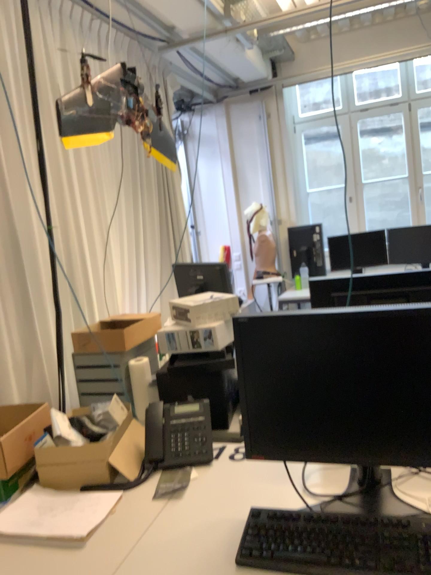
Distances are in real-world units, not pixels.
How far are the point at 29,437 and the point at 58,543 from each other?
47cm

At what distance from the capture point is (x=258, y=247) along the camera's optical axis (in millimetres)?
4980

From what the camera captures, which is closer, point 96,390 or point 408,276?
point 408,276

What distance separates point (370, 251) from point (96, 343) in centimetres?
350

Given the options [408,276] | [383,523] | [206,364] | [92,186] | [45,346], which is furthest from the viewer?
[92,186]

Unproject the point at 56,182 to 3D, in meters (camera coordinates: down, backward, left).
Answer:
(-0.58, -2.72, 0.90)

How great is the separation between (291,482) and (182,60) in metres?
3.77

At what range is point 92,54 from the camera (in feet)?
8.92

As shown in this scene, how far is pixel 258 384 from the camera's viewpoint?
3.90 ft

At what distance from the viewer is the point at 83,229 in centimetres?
278

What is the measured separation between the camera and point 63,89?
2434mm

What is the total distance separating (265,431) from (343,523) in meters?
0.26

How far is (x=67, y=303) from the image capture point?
263cm

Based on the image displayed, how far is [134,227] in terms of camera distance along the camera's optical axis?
3.48 m

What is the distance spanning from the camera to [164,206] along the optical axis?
3951 mm

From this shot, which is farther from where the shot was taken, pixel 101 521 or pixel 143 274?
pixel 143 274

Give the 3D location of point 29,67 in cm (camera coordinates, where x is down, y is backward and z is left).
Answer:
(-104, -231, 90)

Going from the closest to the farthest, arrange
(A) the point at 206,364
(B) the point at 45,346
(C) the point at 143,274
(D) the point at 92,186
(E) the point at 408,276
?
(E) the point at 408,276 < (A) the point at 206,364 < (B) the point at 45,346 < (D) the point at 92,186 < (C) the point at 143,274

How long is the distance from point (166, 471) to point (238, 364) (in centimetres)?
52

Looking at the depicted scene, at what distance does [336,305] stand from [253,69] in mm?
3569

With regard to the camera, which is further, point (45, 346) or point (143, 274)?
point (143, 274)

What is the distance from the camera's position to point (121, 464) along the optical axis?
1492mm

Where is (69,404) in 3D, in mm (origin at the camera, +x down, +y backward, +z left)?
(529, -2160, 656)
